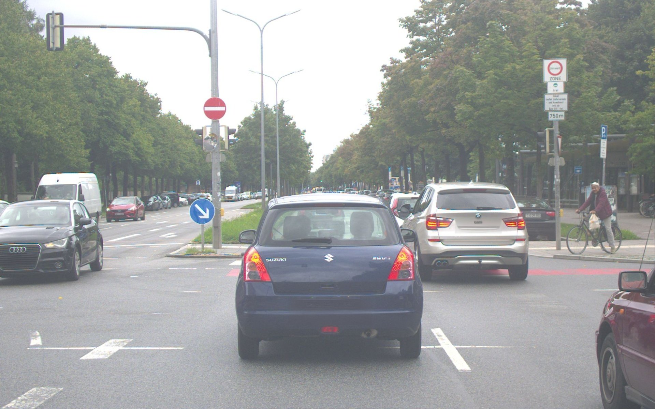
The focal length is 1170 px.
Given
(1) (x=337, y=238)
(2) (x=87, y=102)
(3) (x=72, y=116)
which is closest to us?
(1) (x=337, y=238)

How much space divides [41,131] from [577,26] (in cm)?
3221

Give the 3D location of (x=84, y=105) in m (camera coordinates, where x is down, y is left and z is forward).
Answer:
(-6.08, 15.54, 75.36)

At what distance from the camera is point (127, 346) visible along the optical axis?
38.6 ft

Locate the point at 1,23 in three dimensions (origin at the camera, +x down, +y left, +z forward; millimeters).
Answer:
(-8874, 16381, 59049)

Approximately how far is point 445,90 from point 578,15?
11.2 m

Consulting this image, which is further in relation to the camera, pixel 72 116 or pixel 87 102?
pixel 87 102

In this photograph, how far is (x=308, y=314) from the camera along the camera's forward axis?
968 centimetres

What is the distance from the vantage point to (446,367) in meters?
10.1

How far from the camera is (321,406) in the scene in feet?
27.9

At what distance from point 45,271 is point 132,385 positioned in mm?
10734

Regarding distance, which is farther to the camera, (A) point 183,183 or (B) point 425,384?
(A) point 183,183

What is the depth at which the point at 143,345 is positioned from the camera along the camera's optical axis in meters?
11.8

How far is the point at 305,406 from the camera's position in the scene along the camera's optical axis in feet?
29.2

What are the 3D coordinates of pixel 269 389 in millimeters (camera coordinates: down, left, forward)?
(1472, 437, 9141)

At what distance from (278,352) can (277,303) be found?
42cm

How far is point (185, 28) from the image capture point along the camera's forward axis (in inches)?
1168

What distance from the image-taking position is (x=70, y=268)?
1945 centimetres

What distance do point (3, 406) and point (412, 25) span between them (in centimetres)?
5887

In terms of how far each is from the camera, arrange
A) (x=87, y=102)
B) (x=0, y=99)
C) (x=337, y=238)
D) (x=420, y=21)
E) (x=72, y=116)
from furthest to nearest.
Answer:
(x=87, y=102)
(x=72, y=116)
(x=420, y=21)
(x=0, y=99)
(x=337, y=238)

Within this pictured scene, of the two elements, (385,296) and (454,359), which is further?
(454,359)

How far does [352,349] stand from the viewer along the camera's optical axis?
9.62 metres

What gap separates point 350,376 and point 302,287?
0.86 metres
